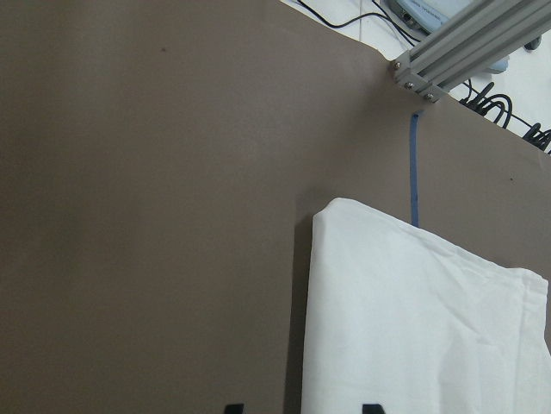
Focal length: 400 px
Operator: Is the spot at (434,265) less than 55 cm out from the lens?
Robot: Yep.
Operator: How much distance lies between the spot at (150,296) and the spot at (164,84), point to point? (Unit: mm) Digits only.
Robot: 161
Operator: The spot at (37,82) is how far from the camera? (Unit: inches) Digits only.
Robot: 10.4
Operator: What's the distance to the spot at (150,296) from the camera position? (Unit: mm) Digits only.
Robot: 261
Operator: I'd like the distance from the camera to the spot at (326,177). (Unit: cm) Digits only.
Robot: 36.9
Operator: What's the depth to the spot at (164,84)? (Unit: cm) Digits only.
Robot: 31.1
